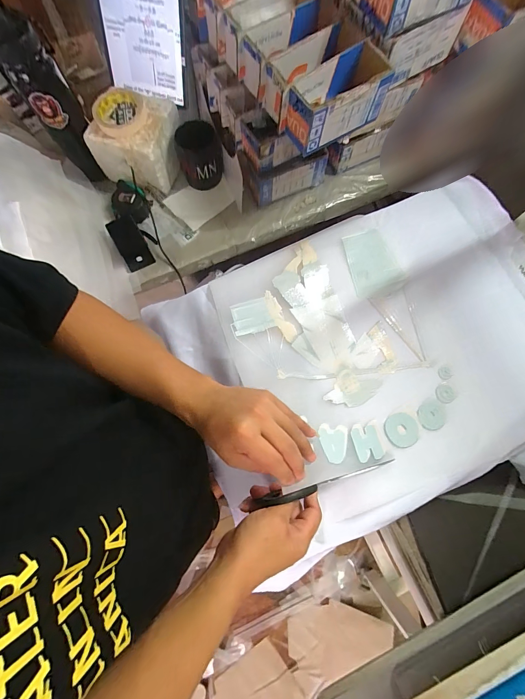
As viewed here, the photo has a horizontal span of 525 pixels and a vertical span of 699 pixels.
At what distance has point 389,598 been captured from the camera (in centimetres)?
92.4

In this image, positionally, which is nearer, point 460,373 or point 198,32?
point 460,373

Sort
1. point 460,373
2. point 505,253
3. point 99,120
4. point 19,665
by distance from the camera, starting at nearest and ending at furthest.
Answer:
point 19,665, point 460,373, point 505,253, point 99,120

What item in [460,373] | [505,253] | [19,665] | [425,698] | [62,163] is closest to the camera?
[19,665]

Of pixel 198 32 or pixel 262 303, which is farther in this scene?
pixel 198 32

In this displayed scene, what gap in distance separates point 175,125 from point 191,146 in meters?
0.046

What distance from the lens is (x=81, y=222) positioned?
592 mm

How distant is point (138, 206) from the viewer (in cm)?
63.6

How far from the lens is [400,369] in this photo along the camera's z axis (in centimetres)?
44.6

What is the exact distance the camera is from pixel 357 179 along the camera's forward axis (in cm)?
68.4

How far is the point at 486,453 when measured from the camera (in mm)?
413

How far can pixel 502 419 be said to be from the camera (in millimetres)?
423

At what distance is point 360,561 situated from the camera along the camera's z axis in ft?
3.661

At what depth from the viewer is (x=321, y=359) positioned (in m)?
0.450

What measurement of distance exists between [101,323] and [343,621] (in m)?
1.297

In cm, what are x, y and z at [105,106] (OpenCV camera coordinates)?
(-30.4, -46.9, 59.7)

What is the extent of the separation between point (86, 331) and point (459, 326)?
0.503 m

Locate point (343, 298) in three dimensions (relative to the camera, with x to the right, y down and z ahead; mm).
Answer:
(124, -78, 474)

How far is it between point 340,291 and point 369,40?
0.366 metres

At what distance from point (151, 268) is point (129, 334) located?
0.312m

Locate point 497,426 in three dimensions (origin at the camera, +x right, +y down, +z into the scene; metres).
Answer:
(0.318, 0.104, 0.420)

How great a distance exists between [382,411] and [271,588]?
276 millimetres
